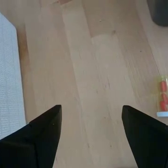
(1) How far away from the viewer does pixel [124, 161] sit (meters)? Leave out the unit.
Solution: 0.245
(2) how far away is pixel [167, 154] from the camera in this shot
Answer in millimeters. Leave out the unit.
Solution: 62
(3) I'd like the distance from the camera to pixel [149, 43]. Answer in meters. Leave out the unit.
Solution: 0.275
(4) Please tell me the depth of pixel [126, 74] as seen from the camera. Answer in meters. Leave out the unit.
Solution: 0.277
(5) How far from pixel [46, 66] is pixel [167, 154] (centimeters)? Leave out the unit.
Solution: 29.2
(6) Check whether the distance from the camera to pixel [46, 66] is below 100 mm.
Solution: nope
